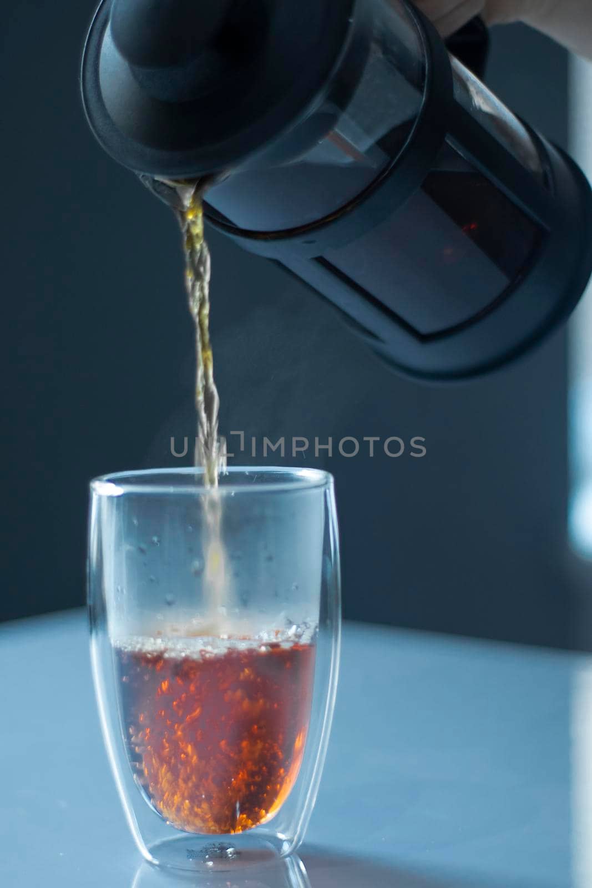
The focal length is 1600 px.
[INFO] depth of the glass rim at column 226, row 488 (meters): 0.534
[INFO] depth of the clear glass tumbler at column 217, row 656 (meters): 0.537
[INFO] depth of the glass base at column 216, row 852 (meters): 0.549
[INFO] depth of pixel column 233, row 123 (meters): 0.514
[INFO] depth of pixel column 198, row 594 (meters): 0.538
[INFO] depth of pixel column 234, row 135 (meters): 0.513
